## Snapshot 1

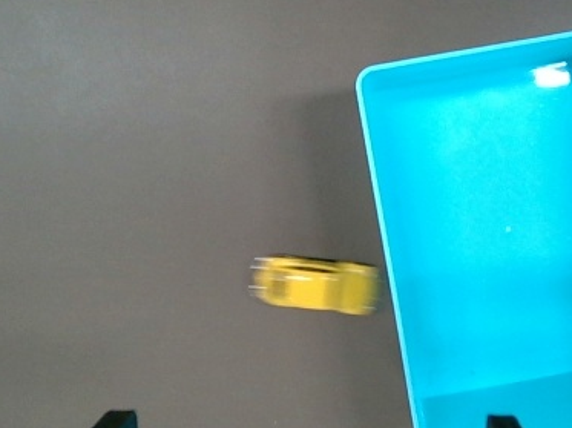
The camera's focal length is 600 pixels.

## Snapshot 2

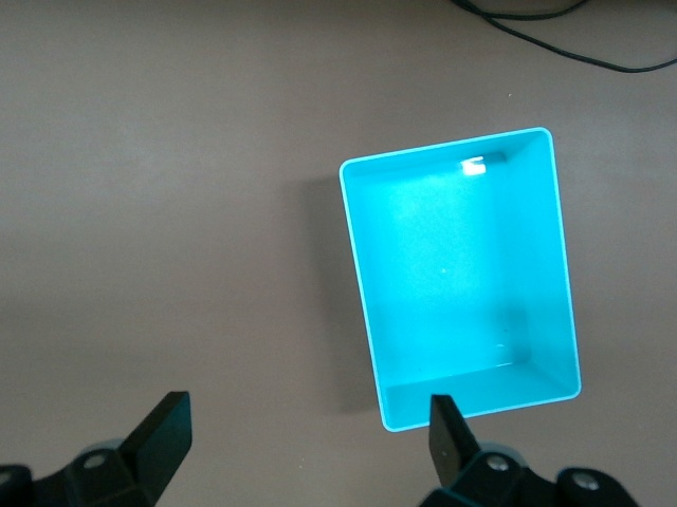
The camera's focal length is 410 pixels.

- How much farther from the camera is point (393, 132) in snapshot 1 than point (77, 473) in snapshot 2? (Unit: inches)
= 17.2
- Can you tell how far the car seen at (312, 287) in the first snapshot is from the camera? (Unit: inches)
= 20.9
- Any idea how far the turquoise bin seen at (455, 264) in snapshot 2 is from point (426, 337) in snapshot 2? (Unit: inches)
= 4.3
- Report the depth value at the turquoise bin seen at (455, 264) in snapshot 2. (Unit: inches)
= 22.1
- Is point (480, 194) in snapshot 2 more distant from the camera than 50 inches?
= No.
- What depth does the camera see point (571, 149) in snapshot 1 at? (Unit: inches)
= 20.6
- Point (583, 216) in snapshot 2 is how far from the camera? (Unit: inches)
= 22.1
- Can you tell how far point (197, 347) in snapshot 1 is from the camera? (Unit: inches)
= 22.8
